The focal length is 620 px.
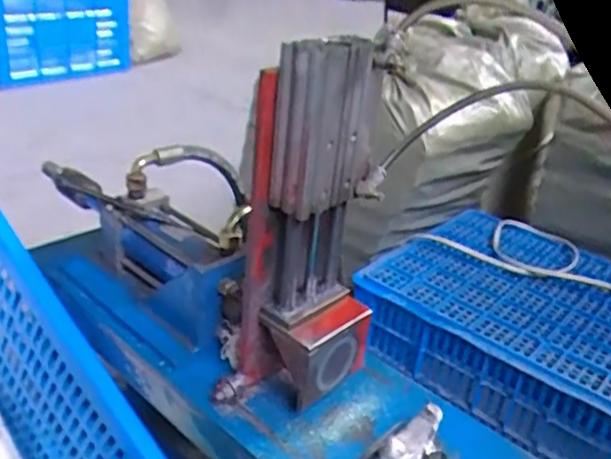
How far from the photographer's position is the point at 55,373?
78.1cm

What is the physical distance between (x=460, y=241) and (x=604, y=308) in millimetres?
279

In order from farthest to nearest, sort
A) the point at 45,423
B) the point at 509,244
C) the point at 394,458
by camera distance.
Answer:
the point at 509,244
the point at 45,423
the point at 394,458

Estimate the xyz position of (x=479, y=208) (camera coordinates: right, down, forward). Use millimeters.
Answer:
(368, -44, 1317)

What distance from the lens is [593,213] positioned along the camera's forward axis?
1.17 m

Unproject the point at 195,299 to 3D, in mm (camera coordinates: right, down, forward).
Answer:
(-113, 71, 638)

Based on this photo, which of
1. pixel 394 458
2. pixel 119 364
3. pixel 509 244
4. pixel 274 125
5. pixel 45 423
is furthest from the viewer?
pixel 509 244

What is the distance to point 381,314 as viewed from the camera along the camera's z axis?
1.03m

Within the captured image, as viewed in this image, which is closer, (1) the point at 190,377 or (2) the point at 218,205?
(1) the point at 190,377

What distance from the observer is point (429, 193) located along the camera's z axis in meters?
1.04

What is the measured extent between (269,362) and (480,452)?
8.63 inches

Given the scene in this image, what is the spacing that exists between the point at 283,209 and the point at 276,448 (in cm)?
22.3

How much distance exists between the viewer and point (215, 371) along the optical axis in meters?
0.64

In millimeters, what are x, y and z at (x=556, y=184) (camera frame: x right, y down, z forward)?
(468, -83, 1159)

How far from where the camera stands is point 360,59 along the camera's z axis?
1.548 feet

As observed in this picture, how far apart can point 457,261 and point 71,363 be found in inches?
27.16

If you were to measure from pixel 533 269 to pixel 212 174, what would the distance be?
0.65m

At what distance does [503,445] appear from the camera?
60.6cm

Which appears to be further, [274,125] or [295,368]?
[295,368]

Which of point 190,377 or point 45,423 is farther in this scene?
point 45,423

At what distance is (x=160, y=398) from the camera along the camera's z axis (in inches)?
26.31

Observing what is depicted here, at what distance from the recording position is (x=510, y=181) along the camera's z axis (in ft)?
4.48

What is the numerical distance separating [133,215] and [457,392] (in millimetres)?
595
